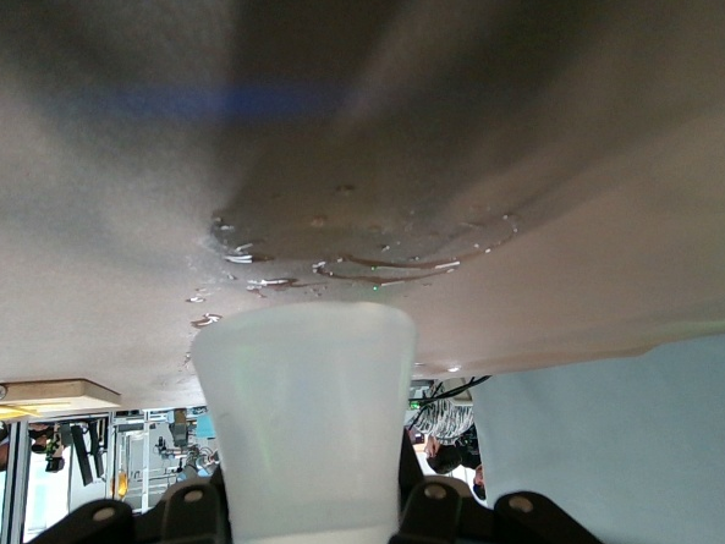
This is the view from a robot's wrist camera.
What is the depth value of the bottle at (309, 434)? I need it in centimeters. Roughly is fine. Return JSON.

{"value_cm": 12}

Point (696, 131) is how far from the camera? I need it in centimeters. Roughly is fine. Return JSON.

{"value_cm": 9}

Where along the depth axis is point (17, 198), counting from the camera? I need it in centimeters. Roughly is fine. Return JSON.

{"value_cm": 9}

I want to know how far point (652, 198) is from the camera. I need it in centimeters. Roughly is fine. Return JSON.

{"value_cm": 13}

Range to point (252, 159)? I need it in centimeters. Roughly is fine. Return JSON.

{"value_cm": 9}

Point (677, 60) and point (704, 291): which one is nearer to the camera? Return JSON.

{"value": "point (677, 60)"}

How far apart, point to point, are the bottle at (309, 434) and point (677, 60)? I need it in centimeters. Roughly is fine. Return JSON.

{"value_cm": 10}

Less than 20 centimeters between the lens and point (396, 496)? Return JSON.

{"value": true}

